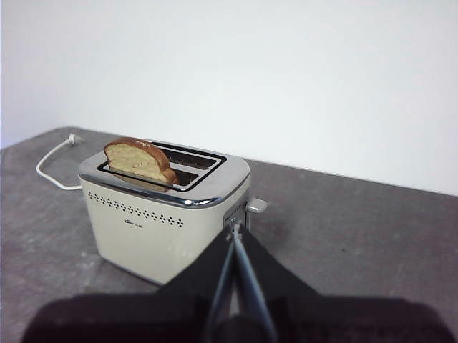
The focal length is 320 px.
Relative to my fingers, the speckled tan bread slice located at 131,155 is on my left.
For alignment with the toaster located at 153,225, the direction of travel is left.
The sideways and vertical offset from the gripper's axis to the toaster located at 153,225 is 11.0 cm to the left and 15.5 cm down.
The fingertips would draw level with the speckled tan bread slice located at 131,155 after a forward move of 32.1 cm.
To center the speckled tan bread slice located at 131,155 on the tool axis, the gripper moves 14.4 cm to the left and 7.0 cm down.
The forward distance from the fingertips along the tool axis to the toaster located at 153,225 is 27.5 cm.
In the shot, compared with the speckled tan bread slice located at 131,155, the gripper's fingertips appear lower.
